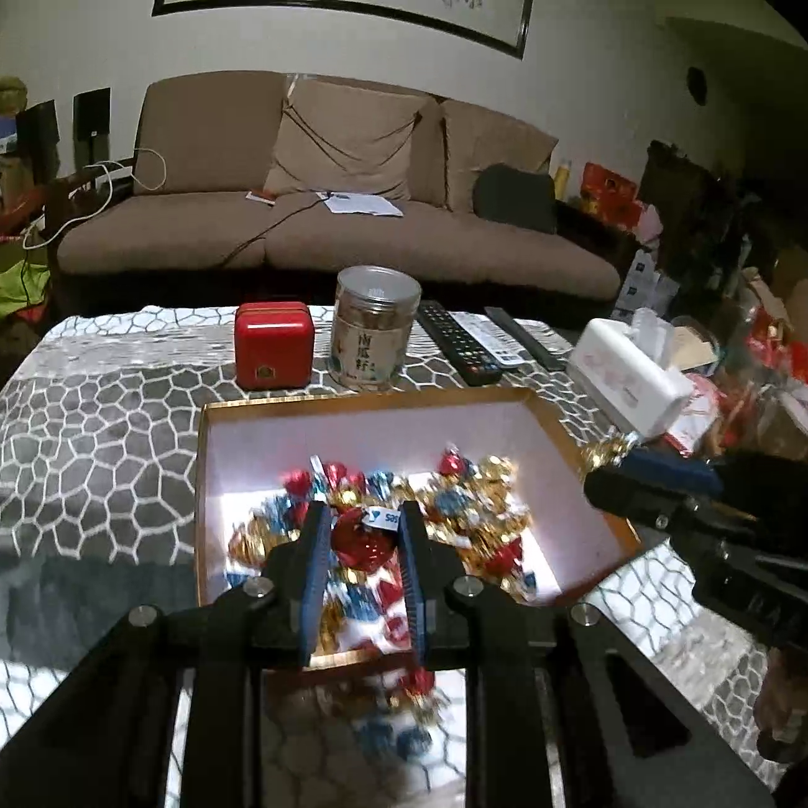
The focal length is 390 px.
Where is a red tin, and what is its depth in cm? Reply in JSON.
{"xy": [274, 345], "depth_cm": 33.4}
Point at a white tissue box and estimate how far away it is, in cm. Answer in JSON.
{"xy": [634, 373], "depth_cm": 37.0}
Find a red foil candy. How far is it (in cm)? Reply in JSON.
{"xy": [361, 547], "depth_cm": 12.8}
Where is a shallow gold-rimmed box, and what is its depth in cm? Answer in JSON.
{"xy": [367, 398], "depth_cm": 24.6}
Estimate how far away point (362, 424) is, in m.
0.257
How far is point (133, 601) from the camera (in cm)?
19.6
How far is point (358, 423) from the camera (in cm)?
25.5
